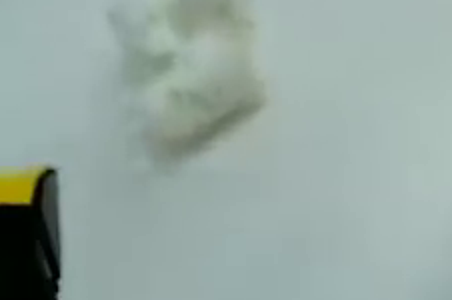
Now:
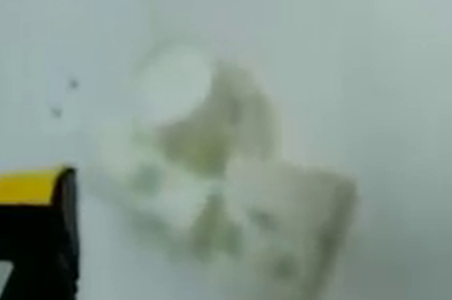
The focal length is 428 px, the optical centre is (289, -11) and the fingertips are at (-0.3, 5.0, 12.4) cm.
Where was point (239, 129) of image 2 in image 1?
[219, 23]
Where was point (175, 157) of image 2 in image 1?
[173, 20]
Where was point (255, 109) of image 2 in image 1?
[237, 20]
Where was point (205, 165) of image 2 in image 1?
[186, 32]
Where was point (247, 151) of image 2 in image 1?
[214, 34]
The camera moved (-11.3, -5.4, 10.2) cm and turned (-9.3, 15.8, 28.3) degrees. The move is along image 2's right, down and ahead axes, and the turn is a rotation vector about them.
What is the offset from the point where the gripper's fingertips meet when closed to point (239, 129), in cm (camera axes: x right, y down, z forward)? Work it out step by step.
In image 1: (219, 23)
Lens distortion: small
With the camera's turn undone = (219, 23) rotated by (9.3, -15.8, -28.3) degrees = (104, 17)
Parallax in x = 104 - 239 = -135 px
Pixels from centre = 104 - 289 = -185 px
Depth = (focal length * move right - pixels from centre * move ahead) / parallax = (428 * (-11.3) - (-185) * 10.2) / (-135) = (-4836.4 - (-1887)) / (-135) = -2949.4 / (-135) = 21.8 cm
Right of the camera ≈ -2.7 cm
Down from the camera ≈ 7.4 cm
Offset = (right, down, depth) - fingertips = (-2.7, 7.4, 21.8) - (-0.3, 5.0, 12.4) = (-2.4, 2.4, 9.4) cm
Between the fingers? no
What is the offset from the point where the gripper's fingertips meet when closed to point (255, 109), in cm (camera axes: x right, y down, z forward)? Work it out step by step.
In image 1: (237, 20)
Lens distortion: small
With the camera's turn undone = (237, 20) rotated by (9.3, -15.8, -28.3) degrees = (121, 5)
Parallax in x = 121 - 255 = -134 px
Pixels from centre = 121 - 289 = -168 px
Depth = (focal length * move right - pixels from centre * move ahead) / parallax = (428 * (-11.3) - (-168) * 10.2) / (-134) = (-4836.4 - (-1713.6)) / (-134) = -3122.8 / (-134) = 23.3 cm
Right of the camera ≈ -2.0 cm
Down from the camera ≈ 6.7 cm
Offset = (right, down, depth) - fingertips = (-2.0, 6.7, 23.3) - (-0.3, 5.0, 12.4) = (-1.7, 1.7, 10.9) cm
Between the fingers? no
